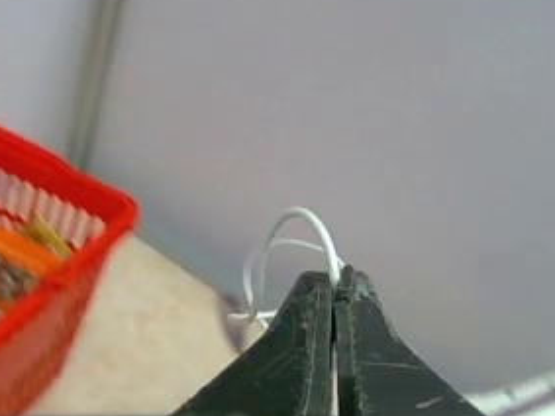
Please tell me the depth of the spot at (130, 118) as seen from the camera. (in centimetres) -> approx. 114.8 centimetres
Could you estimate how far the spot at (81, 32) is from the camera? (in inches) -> approx. 42.9 inches
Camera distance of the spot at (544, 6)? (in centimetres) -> approx. 79.0 centimetres
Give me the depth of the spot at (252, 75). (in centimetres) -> approx. 101.3 centimetres
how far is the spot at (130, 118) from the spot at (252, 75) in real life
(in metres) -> approx. 0.231 metres
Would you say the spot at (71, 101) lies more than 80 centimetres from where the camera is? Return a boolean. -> true
